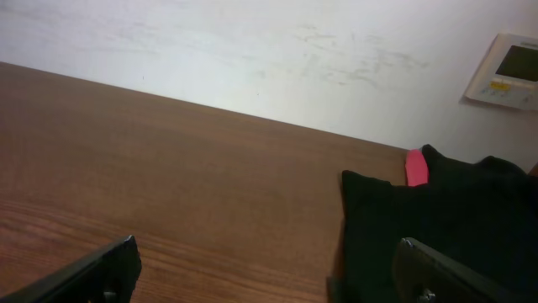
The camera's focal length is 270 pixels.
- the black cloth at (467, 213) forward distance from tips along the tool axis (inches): 10
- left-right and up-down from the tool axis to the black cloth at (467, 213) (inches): right: 12; down: 7
